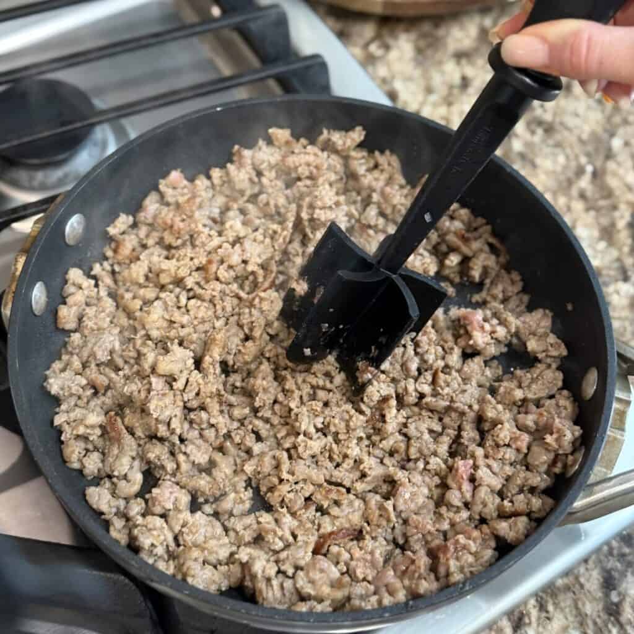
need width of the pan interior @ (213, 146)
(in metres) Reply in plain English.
To fit around the pan interior @ (213, 146), the fingers should spread 0.284 metres.
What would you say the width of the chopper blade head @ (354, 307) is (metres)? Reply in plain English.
Width-wise, the chopper blade head @ (354, 307) comes in at 0.075 metres.
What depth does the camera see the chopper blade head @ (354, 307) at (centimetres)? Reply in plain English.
The estimated depth of the chopper blade head @ (354, 307) from the camera is 50.7 centimetres.
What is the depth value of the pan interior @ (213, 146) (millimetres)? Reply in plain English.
In this image, the depth of the pan interior @ (213, 146) is roughly 578 millimetres.
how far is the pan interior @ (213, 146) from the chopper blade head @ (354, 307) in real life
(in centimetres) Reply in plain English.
The real-world distance between the chopper blade head @ (354, 307) and the pan interior @ (213, 146) is approximately 13.0 centimetres.
